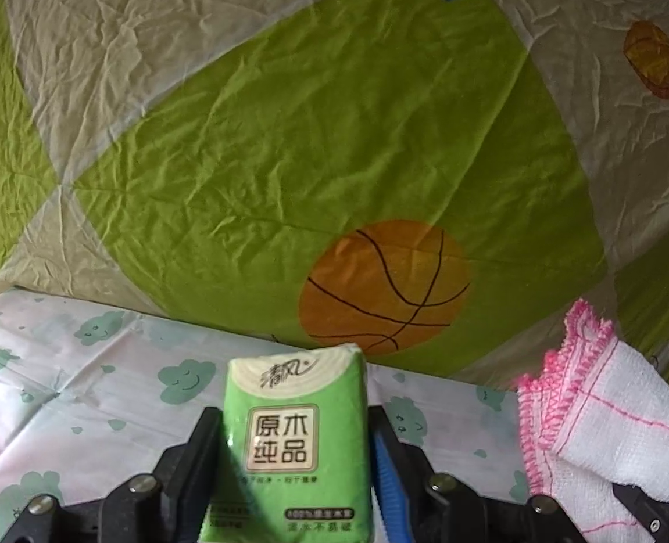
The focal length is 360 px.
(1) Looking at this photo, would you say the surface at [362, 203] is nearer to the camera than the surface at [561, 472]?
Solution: No.
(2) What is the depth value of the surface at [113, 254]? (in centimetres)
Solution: 29 centimeters.
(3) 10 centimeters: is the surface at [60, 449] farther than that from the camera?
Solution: Yes.
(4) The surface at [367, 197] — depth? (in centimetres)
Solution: 27 centimeters.
